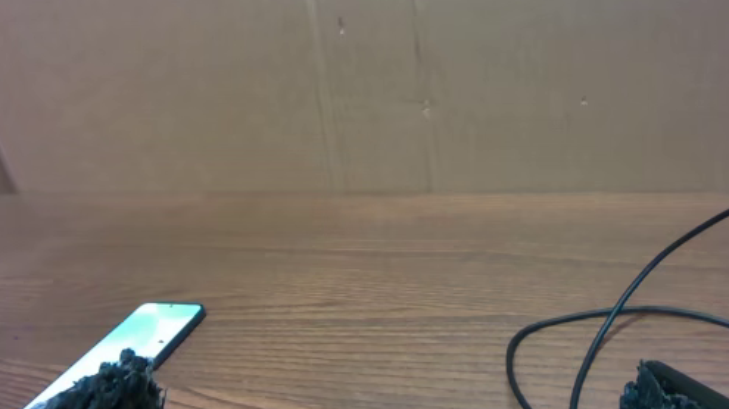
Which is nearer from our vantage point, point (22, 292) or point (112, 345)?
point (112, 345)

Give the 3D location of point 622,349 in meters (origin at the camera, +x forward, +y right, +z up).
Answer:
(0.333, 0.188, -0.106)

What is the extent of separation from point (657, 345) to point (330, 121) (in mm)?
480

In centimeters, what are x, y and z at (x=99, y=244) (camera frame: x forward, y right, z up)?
(67.4, -35.7, -5.5)

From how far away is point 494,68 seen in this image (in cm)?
56.6

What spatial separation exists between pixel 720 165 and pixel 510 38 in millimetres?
283

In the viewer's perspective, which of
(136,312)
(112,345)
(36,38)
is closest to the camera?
(112,345)

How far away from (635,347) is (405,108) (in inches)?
15.70

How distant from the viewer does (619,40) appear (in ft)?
1.660

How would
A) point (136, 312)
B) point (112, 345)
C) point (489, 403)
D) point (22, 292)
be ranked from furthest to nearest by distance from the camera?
point (22, 292) → point (136, 312) → point (112, 345) → point (489, 403)

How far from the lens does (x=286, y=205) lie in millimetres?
694

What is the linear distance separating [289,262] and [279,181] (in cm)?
22.9

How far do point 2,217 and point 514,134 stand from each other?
0.848 metres

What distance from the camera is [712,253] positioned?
41.7 centimetres

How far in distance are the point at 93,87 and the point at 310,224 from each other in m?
0.454

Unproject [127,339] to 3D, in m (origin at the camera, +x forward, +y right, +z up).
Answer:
(0.440, -0.210, -0.120)

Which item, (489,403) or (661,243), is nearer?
(489,403)

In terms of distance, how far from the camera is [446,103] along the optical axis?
1.975 feet

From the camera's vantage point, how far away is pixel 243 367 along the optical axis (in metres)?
0.392

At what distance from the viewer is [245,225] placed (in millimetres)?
651

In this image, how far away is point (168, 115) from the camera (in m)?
0.765

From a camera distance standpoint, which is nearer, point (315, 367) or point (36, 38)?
point (315, 367)

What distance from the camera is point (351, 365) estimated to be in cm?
37.1
